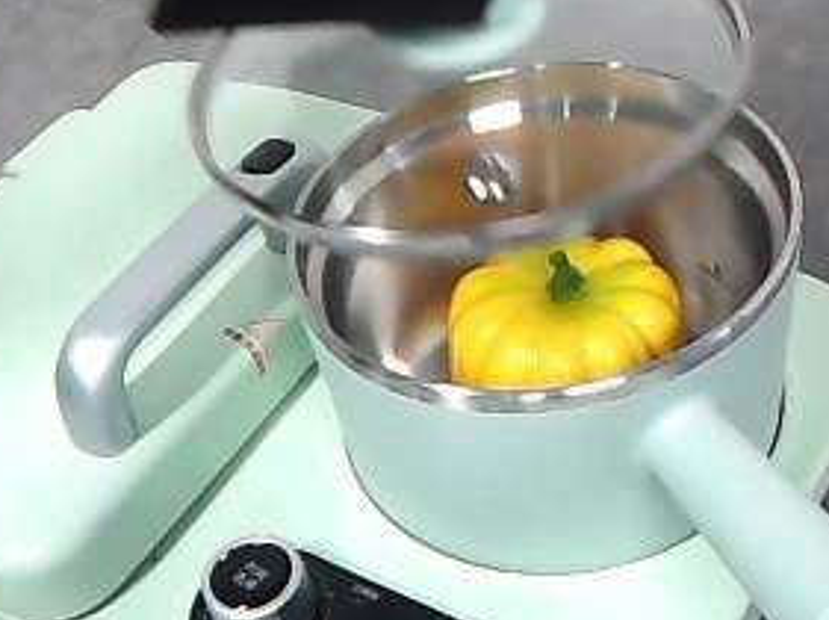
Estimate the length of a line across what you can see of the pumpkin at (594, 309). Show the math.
Real size: about 7.7 cm
Edges: (445, 338), (680, 293)
Apparent size = sqrt((680 - 445)^2 + (338 - 293)^2) = 239 px
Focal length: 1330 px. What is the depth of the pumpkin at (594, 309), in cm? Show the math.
Distance = focal length * real size / apparent size = 1330 * 7.7 / 239 = 42.8 cm
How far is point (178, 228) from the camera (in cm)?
45.5
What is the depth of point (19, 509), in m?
0.431
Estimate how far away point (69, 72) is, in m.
0.766
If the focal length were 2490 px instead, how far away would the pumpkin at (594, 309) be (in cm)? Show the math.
Distance = focal length * real size / apparent size = 2490 * 7.7 / 239 = 80.2 cm
